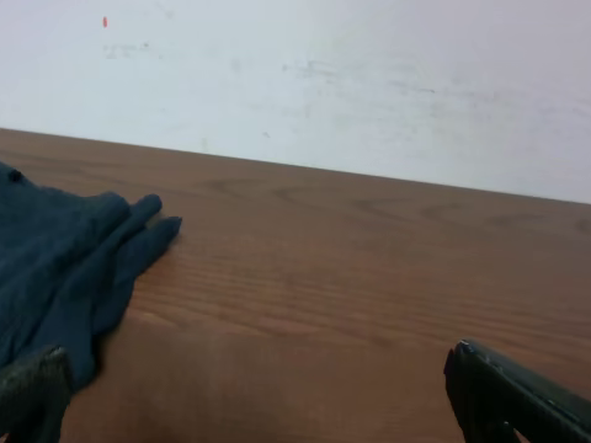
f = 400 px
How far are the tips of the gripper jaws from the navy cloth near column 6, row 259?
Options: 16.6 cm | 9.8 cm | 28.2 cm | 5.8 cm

28.2 cm

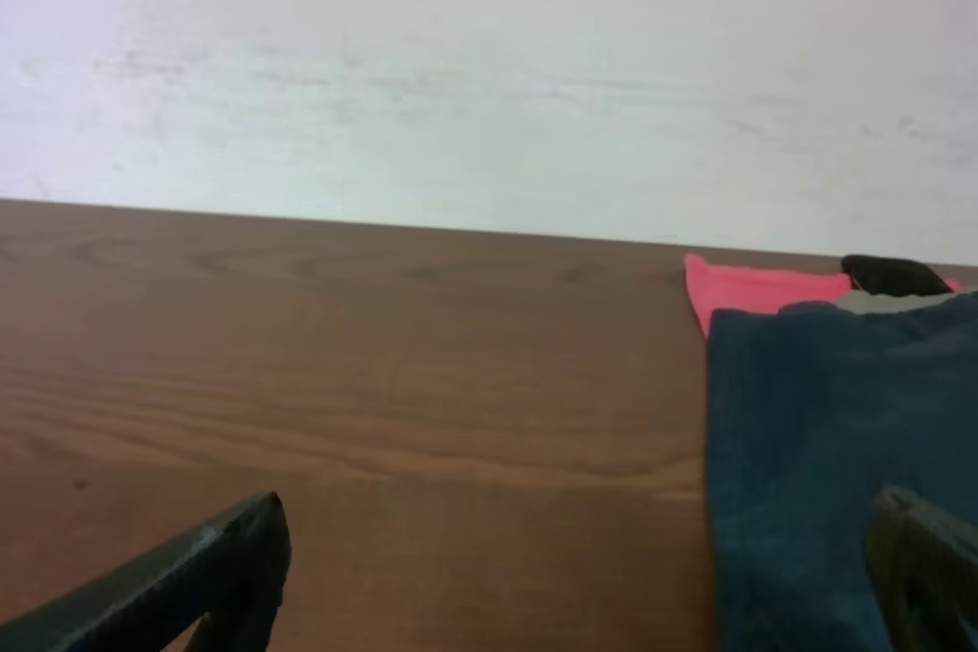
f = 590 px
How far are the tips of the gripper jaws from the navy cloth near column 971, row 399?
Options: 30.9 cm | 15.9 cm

30.9 cm

